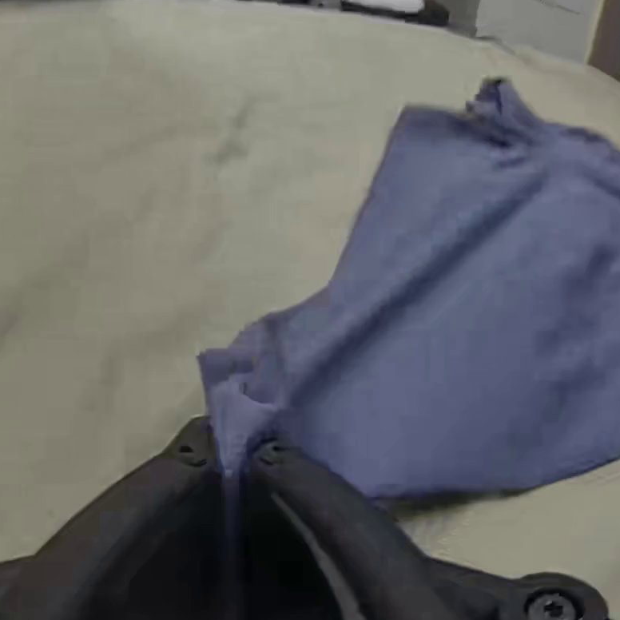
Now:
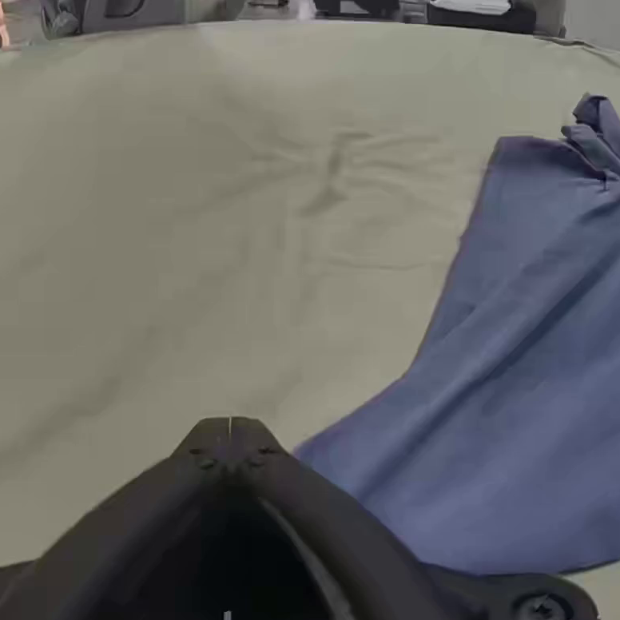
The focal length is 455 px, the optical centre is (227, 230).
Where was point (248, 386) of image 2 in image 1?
[150, 325]
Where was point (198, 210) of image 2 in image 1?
[101, 163]
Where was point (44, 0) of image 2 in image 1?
out of view
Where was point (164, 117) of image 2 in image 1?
[71, 80]
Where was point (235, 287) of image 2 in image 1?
[136, 232]
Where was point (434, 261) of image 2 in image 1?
[337, 213]
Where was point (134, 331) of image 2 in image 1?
[32, 275]
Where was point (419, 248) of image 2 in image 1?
[322, 201]
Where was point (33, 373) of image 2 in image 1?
out of view
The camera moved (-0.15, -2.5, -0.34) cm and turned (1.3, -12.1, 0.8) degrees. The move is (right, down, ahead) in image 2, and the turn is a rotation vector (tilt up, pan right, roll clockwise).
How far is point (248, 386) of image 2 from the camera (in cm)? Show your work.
Match in image 1: (150, 325)
Lens distortion: too large to triangulate
Depth ≈ 20.1 cm
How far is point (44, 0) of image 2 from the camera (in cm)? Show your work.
Match in image 1: out of view, so can't triangulate
Depth ≈ 96.3 cm
